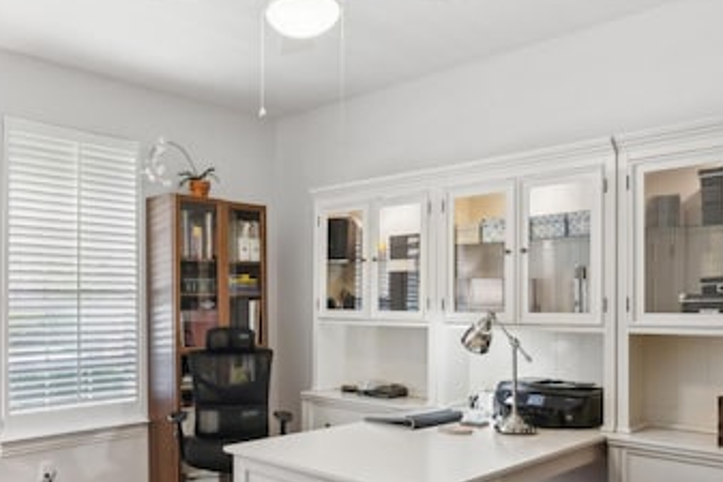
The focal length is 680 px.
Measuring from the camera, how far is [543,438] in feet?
10.2

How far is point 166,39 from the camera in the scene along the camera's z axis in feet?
11.9

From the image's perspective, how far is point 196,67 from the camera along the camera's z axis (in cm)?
408

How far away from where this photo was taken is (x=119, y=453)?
13.2 ft

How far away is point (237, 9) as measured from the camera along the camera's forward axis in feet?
10.9

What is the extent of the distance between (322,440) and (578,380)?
5.09 feet

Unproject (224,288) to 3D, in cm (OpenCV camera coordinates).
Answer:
(-93, 32, 445)

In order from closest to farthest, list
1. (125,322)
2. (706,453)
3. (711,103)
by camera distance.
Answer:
1. (706,453)
2. (711,103)
3. (125,322)

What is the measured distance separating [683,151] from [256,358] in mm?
2419

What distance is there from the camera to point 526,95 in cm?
408

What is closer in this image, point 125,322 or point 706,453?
point 706,453

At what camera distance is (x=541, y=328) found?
3.52 m

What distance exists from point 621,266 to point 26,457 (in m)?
3.26

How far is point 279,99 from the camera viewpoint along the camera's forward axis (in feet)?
15.9

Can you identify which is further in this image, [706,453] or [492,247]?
[492,247]

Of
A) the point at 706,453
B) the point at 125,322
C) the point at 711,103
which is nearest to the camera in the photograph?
the point at 706,453

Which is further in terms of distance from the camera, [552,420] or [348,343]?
[348,343]

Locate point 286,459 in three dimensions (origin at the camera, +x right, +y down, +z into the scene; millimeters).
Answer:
(-281, 808, 2439)

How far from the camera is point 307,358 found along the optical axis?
5032 millimetres

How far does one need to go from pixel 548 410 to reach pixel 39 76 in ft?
10.9

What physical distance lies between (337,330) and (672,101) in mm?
2270

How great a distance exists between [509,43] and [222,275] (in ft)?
7.24

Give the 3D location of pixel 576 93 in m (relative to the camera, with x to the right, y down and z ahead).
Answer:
(1.10, -0.77, 3.90)
